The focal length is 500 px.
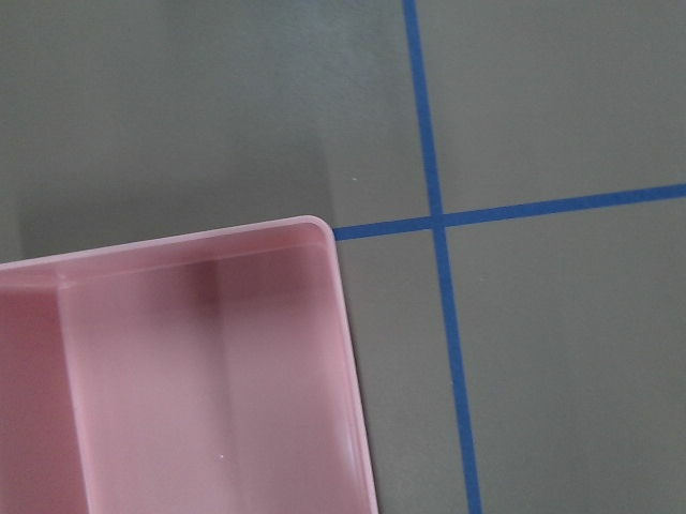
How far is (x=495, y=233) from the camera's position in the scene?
1.262ft

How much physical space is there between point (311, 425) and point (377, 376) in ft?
0.211

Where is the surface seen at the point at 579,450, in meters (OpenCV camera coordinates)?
(0.180, 0.149, 0.378)

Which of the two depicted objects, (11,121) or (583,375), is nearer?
(583,375)

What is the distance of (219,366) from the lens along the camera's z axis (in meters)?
0.390

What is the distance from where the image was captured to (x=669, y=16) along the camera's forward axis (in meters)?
0.381

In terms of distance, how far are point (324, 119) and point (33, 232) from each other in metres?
0.254

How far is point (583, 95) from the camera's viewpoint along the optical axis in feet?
1.257

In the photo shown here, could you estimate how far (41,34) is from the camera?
406 millimetres

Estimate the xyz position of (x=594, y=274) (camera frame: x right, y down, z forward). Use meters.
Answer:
(0.192, 0.015, 0.380)

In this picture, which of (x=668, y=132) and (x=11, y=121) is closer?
(x=668, y=132)

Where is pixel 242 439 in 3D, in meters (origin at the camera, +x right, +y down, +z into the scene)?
(-0.079, 0.144, 0.388)

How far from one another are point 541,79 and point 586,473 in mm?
305

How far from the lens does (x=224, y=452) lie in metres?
0.388

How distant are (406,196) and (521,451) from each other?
0.215 m

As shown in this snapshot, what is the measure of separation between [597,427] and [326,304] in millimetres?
228

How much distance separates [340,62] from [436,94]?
3.17 inches

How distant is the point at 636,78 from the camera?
0.382 meters

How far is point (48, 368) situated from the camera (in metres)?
0.378

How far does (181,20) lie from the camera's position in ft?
1.315
